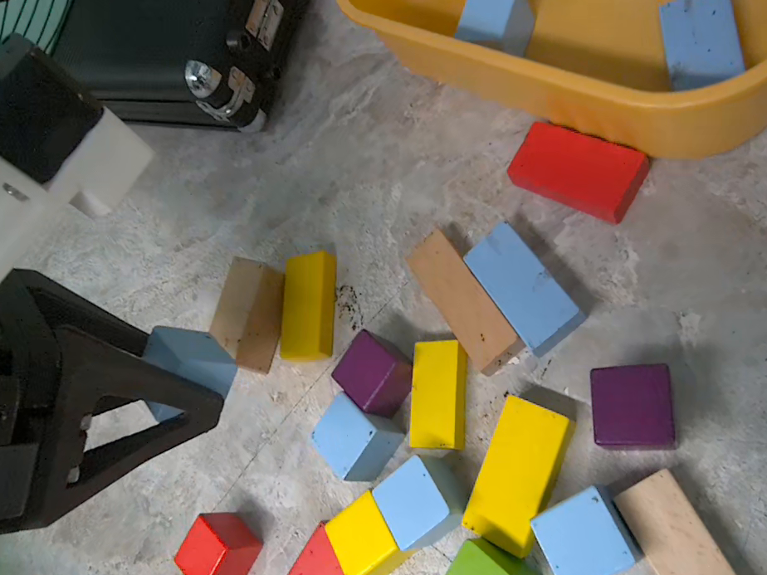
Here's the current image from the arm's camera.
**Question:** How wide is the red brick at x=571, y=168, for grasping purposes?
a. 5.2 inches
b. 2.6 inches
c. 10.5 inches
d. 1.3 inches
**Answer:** d

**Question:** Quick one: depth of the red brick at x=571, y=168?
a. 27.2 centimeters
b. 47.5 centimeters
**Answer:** a

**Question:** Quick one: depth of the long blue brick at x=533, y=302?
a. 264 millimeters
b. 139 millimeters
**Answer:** a

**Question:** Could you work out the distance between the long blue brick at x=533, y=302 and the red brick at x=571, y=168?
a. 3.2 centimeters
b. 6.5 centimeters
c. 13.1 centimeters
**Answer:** b

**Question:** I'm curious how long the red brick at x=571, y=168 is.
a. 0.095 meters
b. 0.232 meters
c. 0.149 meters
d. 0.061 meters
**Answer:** d

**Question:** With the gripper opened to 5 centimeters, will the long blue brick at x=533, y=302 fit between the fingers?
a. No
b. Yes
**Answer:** b

